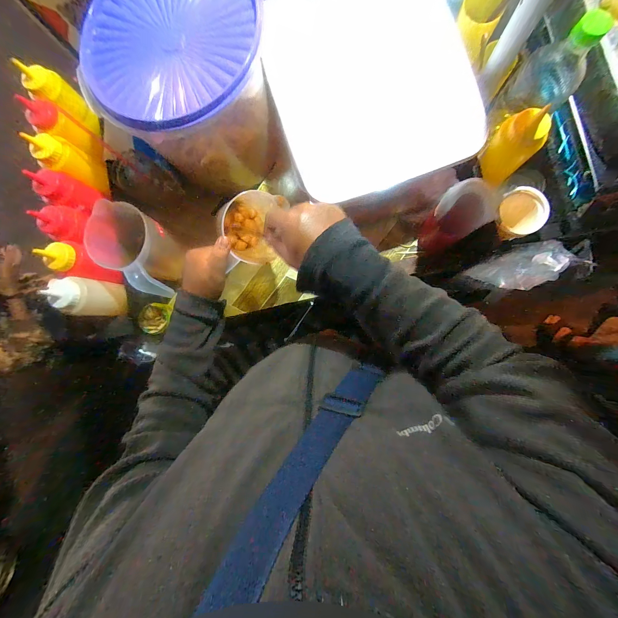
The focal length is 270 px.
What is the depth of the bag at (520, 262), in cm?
44.1
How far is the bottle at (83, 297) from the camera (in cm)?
45.3
